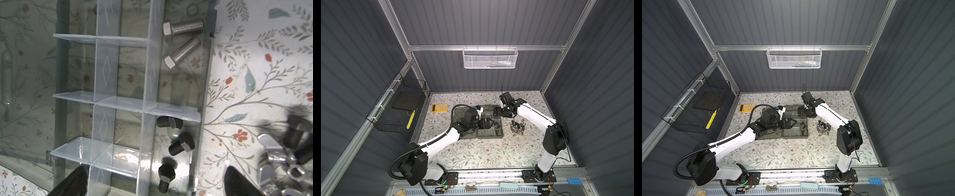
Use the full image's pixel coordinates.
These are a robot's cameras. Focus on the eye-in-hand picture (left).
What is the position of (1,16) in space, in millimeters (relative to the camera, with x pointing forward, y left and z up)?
(282, 291, 143)

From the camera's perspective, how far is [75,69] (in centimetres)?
25.7

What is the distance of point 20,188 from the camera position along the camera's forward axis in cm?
32.8

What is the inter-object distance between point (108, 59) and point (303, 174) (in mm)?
262

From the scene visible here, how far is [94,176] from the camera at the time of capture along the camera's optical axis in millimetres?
213

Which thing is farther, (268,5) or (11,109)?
(11,109)

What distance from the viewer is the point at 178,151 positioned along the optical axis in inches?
8.39

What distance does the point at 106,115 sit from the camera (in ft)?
0.717

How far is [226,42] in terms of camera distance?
0.195m

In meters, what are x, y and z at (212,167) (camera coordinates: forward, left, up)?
(0.223, -0.077, -0.089)

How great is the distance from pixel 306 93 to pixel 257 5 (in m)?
0.112

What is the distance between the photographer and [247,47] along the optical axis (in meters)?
0.190

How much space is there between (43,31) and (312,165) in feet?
1.406

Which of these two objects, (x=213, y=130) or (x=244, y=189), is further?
(x=213, y=130)

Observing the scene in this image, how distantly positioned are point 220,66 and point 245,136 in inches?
3.55

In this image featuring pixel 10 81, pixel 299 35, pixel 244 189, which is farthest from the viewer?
pixel 10 81

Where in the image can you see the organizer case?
(207, 64)

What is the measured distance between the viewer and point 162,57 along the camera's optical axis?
218 millimetres
